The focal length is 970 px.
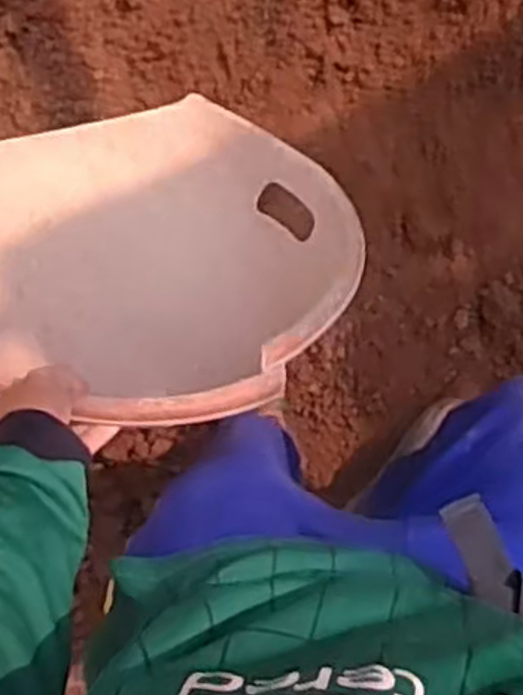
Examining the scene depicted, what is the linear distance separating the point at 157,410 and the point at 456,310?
2.581 ft

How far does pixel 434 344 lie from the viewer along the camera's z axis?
1.429 metres

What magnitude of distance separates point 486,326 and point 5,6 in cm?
82.0

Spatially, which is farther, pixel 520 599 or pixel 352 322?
pixel 352 322

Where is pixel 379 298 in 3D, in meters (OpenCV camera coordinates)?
(0.171, -0.071, 1.420)

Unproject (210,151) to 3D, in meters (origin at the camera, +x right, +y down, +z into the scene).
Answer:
(-0.053, -0.206, 1.028)

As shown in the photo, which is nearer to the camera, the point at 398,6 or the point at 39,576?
the point at 39,576

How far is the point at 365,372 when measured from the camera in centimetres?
143.0

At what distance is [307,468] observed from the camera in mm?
1459

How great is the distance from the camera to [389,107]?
139.6cm

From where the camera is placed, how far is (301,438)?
145.6 cm

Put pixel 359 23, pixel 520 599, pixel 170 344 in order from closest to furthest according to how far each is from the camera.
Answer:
1. pixel 520 599
2. pixel 170 344
3. pixel 359 23

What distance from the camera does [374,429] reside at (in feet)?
4.726

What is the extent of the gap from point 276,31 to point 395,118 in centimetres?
20.7

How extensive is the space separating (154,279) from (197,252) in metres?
0.053

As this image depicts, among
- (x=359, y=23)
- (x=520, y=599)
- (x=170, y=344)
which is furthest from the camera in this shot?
(x=359, y=23)

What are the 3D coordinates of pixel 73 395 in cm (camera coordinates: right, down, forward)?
(-14.2, 3.6, 73.0)

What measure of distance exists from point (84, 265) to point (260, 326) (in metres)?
0.183

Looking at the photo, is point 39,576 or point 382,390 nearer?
point 39,576

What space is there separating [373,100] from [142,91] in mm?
332

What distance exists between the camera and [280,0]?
54.15 inches

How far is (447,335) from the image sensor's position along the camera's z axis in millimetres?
1431

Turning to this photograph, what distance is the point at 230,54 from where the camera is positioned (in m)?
1.411
